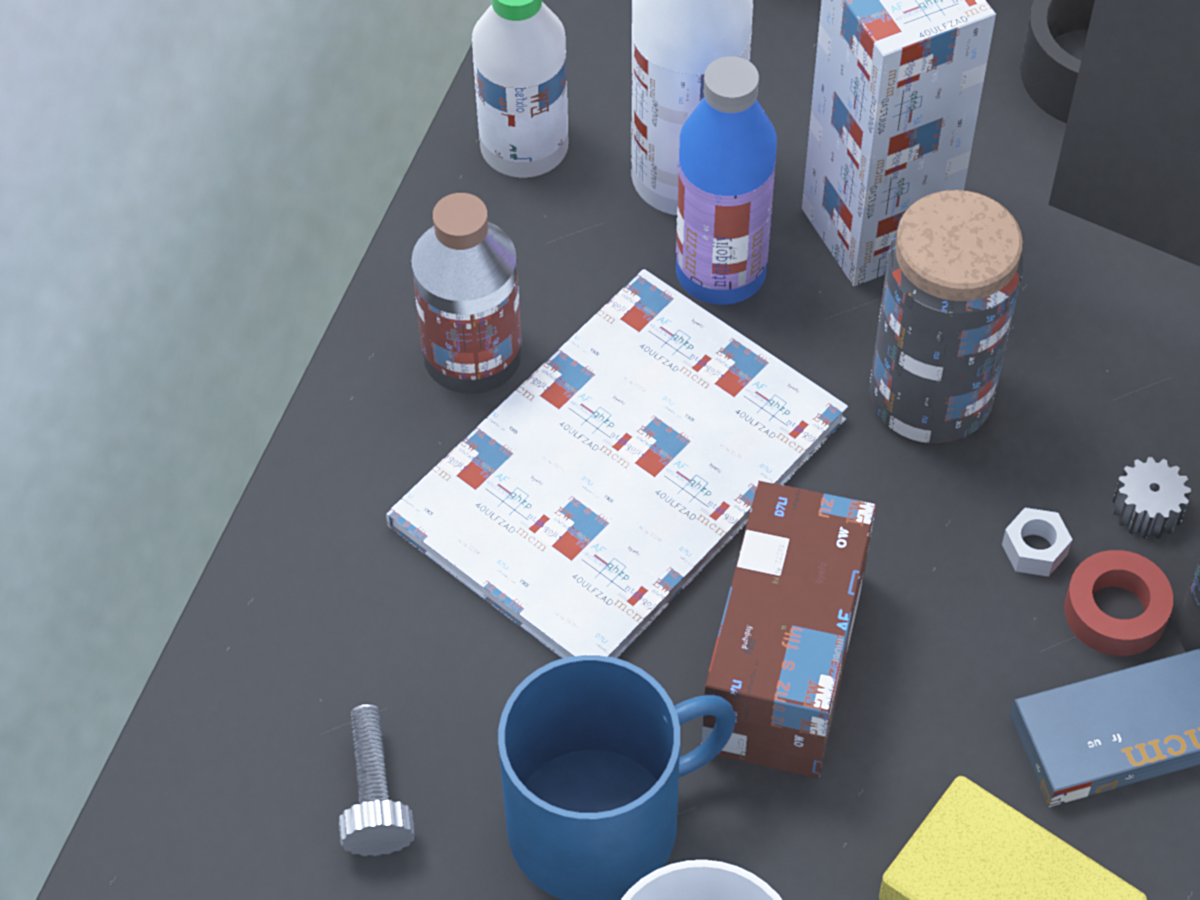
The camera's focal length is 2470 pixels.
The actual distance between the nut at <1042, 528> and the box at <1113, 728> is close to 0.13m.
Along the camera's viewing axis, the box at <1113, 728> is 1.31m out.
As for the bottle at <725, 187> and pixel <172, 144>, the farther away is pixel <172, 144>.
Looking through the camera, pixel <892, 843> is about 1.30m away.
From the lens, the nut at <1042, 528> is about 1.39m away.
